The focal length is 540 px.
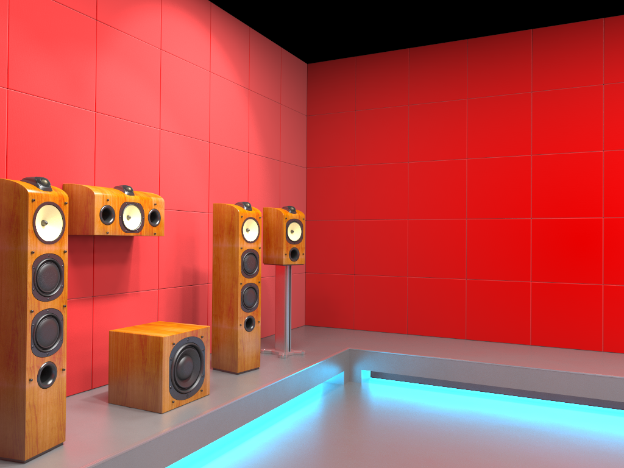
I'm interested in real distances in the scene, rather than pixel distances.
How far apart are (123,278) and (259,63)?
2197mm

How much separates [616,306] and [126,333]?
343cm

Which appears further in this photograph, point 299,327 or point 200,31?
point 299,327

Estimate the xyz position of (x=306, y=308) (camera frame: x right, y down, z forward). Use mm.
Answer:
(-55, 710, 5142)

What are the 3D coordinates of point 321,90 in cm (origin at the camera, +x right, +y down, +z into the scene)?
(9, -135, 510)

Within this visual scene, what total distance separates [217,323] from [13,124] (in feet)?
5.18

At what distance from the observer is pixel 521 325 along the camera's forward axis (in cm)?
428

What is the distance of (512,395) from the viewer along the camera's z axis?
3.74 metres

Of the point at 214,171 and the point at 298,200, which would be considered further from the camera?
the point at 298,200

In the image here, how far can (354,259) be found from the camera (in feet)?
16.2

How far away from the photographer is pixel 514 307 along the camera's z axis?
431 cm

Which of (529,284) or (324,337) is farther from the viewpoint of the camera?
(324,337)

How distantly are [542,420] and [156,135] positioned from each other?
9.54 feet

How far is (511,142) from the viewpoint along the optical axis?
4.34 metres

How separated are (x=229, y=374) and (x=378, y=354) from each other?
1.22 meters

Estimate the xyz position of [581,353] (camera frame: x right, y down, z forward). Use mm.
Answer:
(1983, 876, 3974)

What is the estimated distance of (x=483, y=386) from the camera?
3830 mm

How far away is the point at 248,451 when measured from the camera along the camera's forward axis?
2.71m

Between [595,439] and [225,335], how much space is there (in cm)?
216

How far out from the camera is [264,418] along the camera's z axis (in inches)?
127

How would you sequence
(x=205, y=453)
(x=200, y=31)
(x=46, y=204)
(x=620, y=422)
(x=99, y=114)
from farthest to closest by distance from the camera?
(x=200, y=31) > (x=620, y=422) > (x=99, y=114) > (x=205, y=453) > (x=46, y=204)

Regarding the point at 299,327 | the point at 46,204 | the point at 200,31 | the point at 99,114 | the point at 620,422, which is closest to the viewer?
the point at 46,204

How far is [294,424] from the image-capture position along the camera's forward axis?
10.2ft
